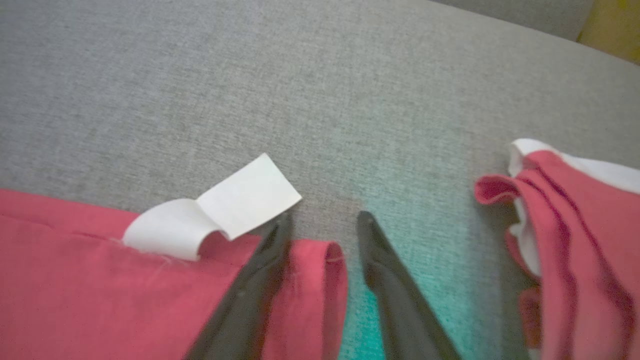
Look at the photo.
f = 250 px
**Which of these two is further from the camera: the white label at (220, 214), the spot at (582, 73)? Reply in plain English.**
Looking at the white label at (220, 214) and the spot at (582, 73), the one further back is the spot at (582, 73).

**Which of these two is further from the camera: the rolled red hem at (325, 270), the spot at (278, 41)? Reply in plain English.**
Looking at the rolled red hem at (325, 270) and the spot at (278, 41), the one further back is the spot at (278, 41).

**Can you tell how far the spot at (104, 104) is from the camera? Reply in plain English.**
The range from the camera to the spot at (104, 104) is 4.1 inches.

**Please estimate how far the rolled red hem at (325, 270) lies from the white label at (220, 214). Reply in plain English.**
The white label at (220, 214) lies at a distance from the rolled red hem at (325, 270) of about 1.8 inches.

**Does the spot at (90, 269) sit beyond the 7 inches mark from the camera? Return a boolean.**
false

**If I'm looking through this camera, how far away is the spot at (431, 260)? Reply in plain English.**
The estimated depth of the spot at (431, 260) from the camera is 3.8 inches.

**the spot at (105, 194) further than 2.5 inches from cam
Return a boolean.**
true

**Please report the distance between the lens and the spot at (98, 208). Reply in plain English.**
In this image, the depth of the spot at (98, 208) is roughly 3.5 inches.

